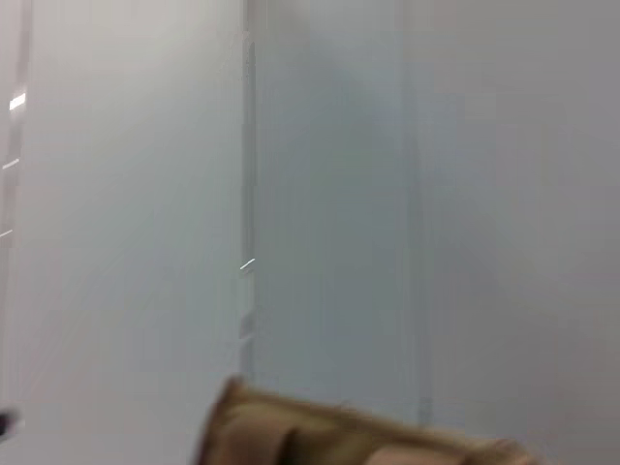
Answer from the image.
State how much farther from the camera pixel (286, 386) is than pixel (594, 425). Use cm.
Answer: around 29.6 centimeters
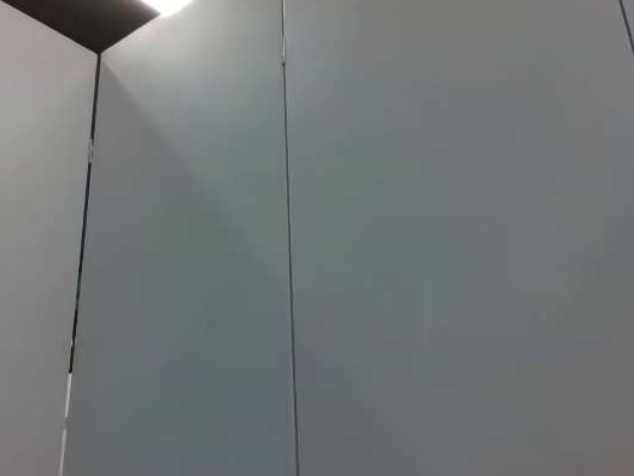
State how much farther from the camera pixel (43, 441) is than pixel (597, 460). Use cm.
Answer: around 41.9 centimeters
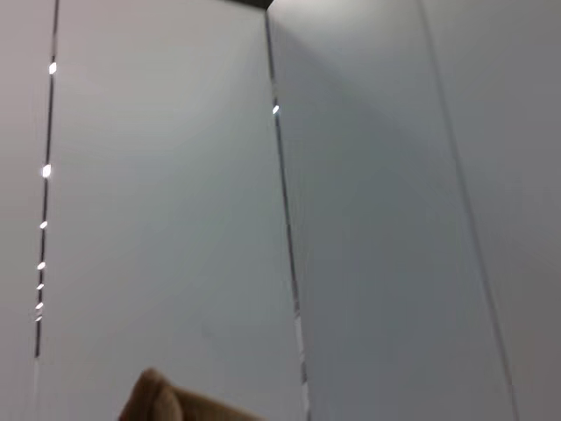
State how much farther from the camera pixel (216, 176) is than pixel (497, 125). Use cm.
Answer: around 37.1 centimeters
